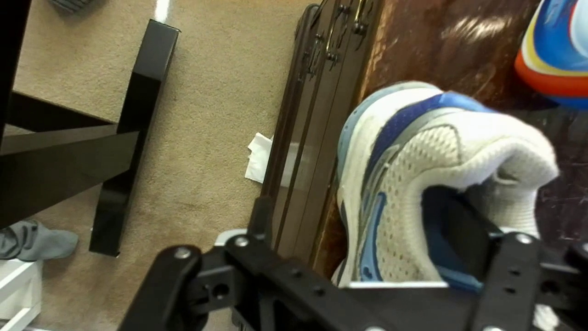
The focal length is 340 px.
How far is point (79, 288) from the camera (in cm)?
100.0
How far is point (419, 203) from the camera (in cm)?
15.7
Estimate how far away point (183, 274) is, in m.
0.099
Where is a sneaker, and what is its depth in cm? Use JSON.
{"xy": [423, 139], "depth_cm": 15.0}
